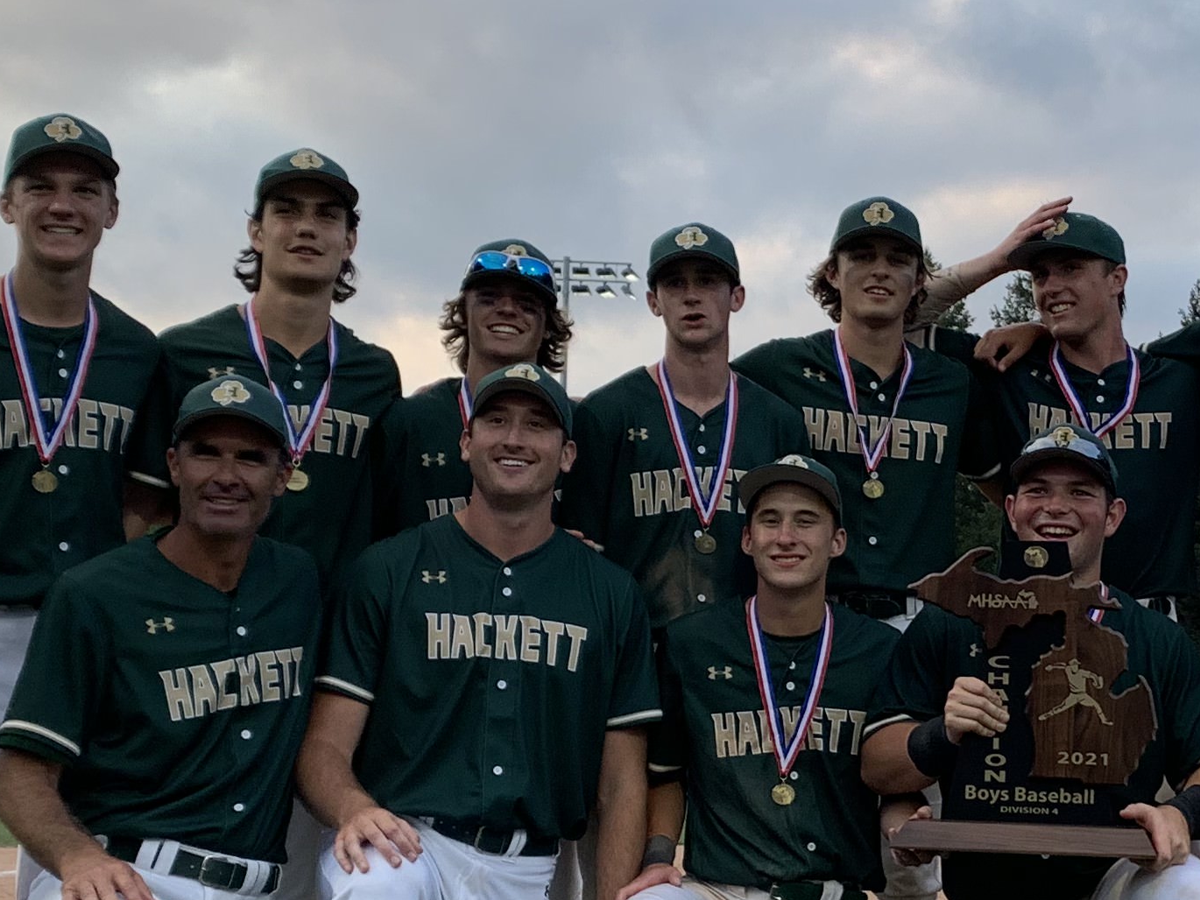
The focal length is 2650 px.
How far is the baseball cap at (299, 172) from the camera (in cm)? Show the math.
Opposite edges: (254, 191), (358, 193)
Physical size ≈ 19.4 cm
Size in pixels = √((358 − 254)² + (193 − 191)²) = 104 px
Distance from the camera = focal length × physical size / size in pixels = 2650 × 19.4 / 104 = 494.3 cm
